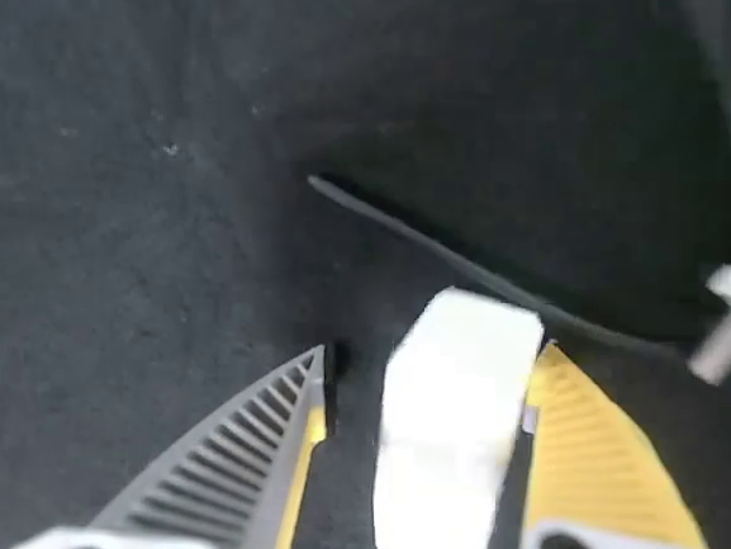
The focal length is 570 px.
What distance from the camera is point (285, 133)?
0.104 m

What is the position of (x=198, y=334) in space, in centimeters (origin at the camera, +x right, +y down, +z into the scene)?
(-3.5, 1.2, 11.9)

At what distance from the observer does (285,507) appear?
93 millimetres

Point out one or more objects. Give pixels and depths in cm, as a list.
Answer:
- blurred white block (455, 422): 9.4 cm

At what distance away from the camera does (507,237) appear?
0.110 meters

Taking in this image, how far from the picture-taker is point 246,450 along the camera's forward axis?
9.4cm

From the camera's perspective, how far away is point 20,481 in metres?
0.136

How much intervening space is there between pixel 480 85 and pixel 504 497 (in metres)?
0.092

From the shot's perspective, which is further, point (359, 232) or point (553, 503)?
point (359, 232)

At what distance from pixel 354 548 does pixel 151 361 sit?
6.7 centimetres

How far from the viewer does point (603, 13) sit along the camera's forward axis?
9.6cm

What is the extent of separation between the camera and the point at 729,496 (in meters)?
0.131

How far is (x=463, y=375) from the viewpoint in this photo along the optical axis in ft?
0.308

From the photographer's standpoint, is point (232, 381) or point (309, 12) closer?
point (309, 12)

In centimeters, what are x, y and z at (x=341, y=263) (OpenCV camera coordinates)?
(-0.5, -0.2, 11.3)

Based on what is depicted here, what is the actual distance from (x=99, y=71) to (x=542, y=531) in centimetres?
10.1

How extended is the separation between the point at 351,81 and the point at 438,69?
0.050ft
